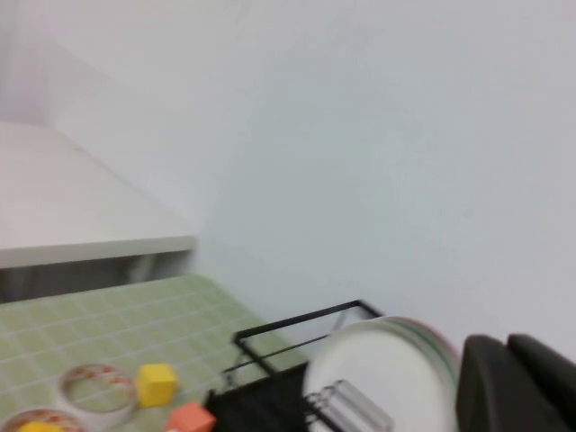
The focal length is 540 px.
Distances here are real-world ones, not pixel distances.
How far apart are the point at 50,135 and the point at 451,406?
1101mm

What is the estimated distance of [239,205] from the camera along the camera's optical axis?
3.286ft

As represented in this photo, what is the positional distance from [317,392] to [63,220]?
54.2 centimetres

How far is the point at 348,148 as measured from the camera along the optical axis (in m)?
0.840

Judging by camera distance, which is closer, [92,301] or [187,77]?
[92,301]

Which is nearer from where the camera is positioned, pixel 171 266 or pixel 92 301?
pixel 92 301

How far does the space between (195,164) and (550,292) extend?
0.678 m

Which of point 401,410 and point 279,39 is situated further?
point 279,39

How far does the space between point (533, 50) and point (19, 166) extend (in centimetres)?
93.0

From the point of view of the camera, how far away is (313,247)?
0.891m

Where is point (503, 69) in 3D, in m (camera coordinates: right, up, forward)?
(0.269, 0.196, 0.680)

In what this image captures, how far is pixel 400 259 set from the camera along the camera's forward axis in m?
0.792

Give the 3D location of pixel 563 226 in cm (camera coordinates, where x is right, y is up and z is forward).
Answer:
(32.8, 0.2, 65.1)

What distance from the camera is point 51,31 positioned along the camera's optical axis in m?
1.325

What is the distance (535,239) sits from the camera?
0.673 m

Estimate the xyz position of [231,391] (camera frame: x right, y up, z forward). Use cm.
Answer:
(-6.5, -19.7, 65.7)

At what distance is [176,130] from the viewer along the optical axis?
3.631 ft

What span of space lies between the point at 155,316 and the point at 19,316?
17.1 centimetres

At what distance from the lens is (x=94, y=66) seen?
1.246 m

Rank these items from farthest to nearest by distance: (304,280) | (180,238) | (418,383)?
(180,238)
(304,280)
(418,383)

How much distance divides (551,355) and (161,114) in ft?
3.617

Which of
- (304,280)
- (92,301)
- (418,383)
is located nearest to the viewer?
(418,383)

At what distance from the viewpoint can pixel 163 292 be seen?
0.827 m
